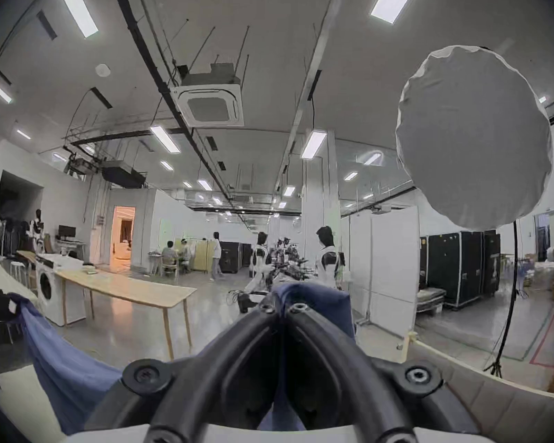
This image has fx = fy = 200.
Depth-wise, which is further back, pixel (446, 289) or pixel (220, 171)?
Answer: pixel (220, 171)
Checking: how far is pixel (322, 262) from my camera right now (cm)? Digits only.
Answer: 221
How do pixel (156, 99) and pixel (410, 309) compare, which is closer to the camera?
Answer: pixel (410, 309)
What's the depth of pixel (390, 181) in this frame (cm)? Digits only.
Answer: 816
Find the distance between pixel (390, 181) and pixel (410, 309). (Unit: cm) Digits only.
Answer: 785
